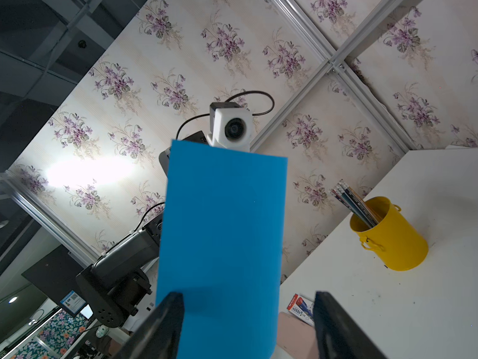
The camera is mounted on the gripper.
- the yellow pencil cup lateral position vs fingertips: Right: 0.280 m.
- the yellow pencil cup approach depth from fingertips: 0.262 m.
